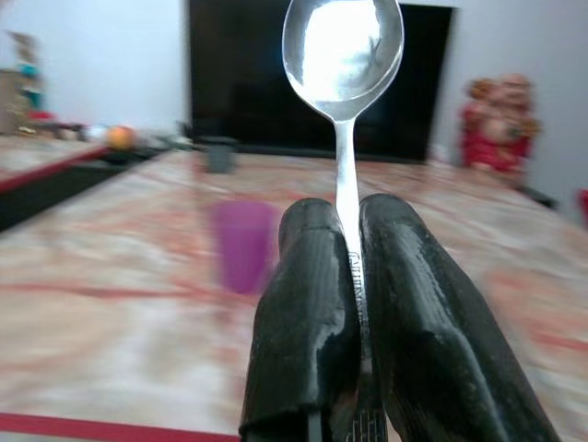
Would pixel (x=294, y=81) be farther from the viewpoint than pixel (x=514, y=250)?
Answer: No
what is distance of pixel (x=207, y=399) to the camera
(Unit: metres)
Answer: 0.223 m
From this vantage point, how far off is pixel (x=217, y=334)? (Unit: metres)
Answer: 0.281 m
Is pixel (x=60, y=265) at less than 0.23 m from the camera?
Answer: No
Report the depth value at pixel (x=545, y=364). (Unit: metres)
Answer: 0.284 m
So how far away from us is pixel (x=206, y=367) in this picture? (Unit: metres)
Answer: 0.247 m
